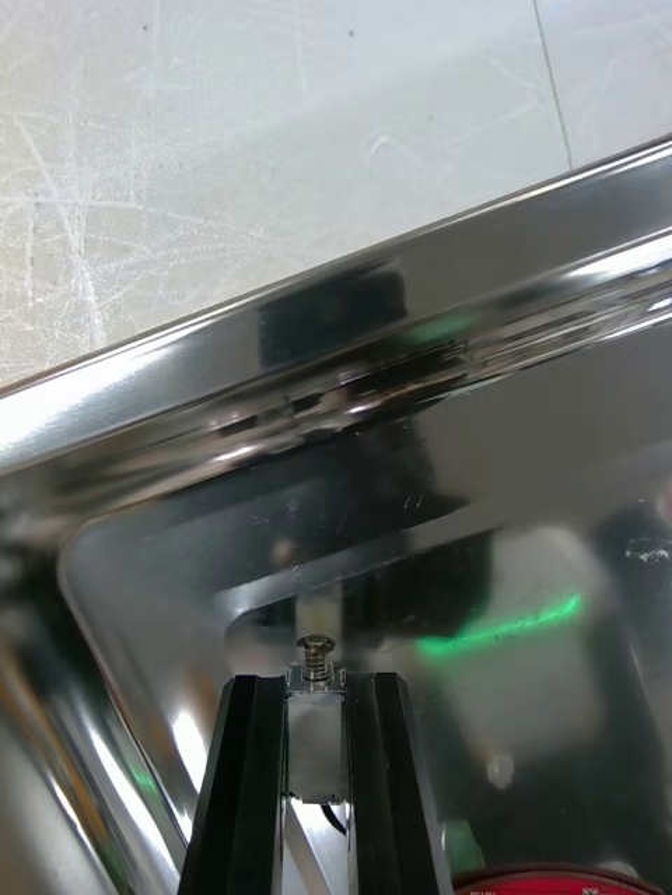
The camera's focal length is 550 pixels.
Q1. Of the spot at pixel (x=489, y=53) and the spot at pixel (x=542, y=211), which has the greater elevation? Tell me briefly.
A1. The one that's higher is the spot at pixel (x=542, y=211).

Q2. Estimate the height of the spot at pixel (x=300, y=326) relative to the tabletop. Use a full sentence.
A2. Measured up from the tabletop, the spot at pixel (x=300, y=326) is at 3.1 centimeters.

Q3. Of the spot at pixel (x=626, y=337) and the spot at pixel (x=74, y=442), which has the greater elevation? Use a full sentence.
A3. Of the spot at pixel (x=626, y=337) and the spot at pixel (x=74, y=442), the spot at pixel (x=74, y=442) is higher.

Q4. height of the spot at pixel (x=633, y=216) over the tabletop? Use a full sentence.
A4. Measured up from the tabletop, the spot at pixel (x=633, y=216) is at 3.0 centimeters.

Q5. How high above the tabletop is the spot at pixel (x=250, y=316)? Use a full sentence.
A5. Relative to the tabletop, the height of the spot at pixel (x=250, y=316) is 3.1 centimeters.

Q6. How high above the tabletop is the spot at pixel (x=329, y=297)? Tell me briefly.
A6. The spot at pixel (x=329, y=297) is 3.1 centimeters above the tabletop.

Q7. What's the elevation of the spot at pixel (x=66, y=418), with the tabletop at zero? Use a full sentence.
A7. Relative to the tabletop, the height of the spot at pixel (x=66, y=418) is 3.1 centimeters.

